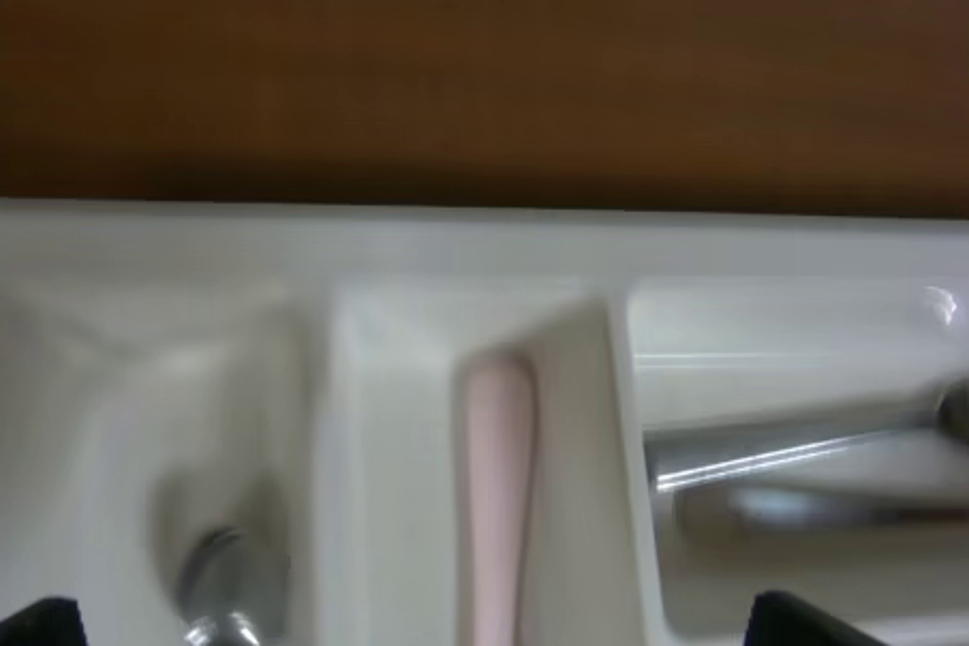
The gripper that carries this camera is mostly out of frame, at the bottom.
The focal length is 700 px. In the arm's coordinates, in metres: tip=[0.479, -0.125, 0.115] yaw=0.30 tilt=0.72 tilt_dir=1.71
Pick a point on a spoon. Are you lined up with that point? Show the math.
Spoon: pixel (232, 585)
Where the gripper would land if lowered straight down: (358, 595)
Gap right in the picture ≈ -0.035 m
Gap up in the picture ≈ 0.003 m
Picture right, in the arm's axes = (cos(yaw), sin(yaw)) = (cos(0.30), sin(0.30)) = (0.955, 0.296)
Picture up, in the arm's axes = (-sin(yaw), cos(yaw)) = (-0.296, 0.955)
Move = gap right × picture right + gap up × picture up = -0.035 × (0.955, 0.296) + 0.003 × (-0.296, 0.955) = (-0.034, -0.007) m
Target = tip + move = (0.479, -0.125) + (-0.034, -0.007) = (0.445, -0.132) m
Length of the move = √((-0.034)² + (-0.007)²) = 0.035 m
Lined up (within 0.02 m)? 0.035 ≥ 0.02, so no
